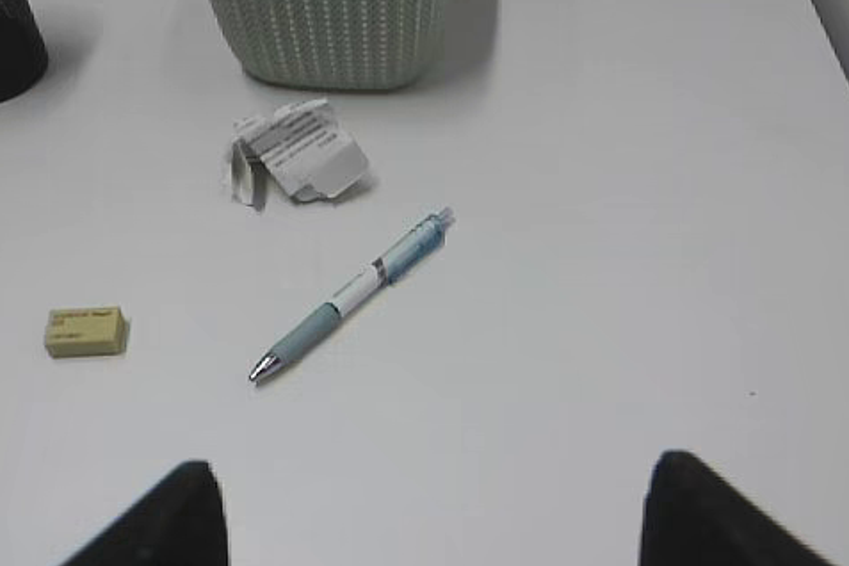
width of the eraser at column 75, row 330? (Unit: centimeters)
~2.2 centimeters

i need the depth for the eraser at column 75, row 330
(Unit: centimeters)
~40.5 centimeters

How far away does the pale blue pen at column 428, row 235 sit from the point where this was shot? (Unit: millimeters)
~453 millimeters

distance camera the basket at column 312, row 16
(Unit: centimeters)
~48.4 centimeters

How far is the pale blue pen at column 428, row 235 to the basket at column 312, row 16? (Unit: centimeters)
~14.3 centimeters

